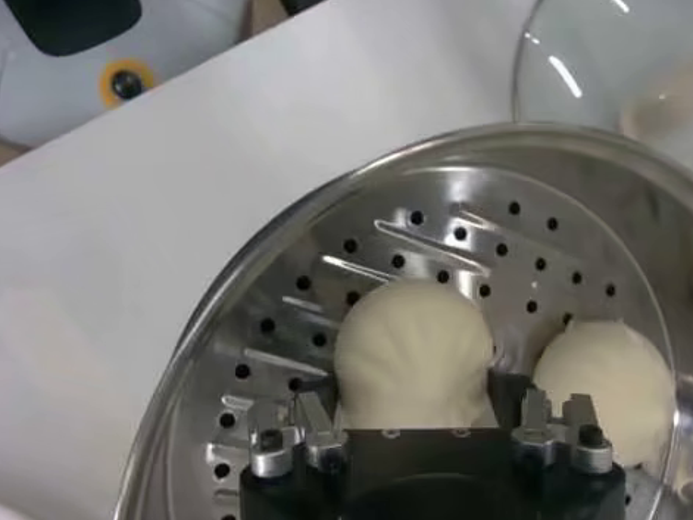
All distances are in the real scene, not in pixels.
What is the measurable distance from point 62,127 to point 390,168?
2.716 feet

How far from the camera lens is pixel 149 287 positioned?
35.6cm

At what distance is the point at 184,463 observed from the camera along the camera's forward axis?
0.211 m

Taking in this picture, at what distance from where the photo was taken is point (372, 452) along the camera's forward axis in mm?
153

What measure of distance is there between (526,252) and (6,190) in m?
0.330

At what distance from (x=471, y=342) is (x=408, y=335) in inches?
1.21

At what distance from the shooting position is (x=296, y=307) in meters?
0.225

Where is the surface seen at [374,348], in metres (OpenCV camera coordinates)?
(0.013, 0.040, 0.218)

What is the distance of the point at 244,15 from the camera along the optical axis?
858 millimetres

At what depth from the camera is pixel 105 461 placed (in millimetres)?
354

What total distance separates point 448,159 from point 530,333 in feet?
0.336

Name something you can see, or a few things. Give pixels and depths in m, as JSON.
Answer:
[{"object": "steamed baozi", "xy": [414, 354], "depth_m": 0.215}]

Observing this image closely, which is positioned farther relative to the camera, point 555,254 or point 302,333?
point 555,254

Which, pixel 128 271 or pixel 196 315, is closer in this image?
pixel 196 315

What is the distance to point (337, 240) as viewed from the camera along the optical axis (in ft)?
0.749

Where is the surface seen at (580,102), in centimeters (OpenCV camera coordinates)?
(21.0, -14.1, 41.9)

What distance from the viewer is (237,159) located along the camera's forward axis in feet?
1.200

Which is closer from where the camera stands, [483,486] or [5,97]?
[483,486]
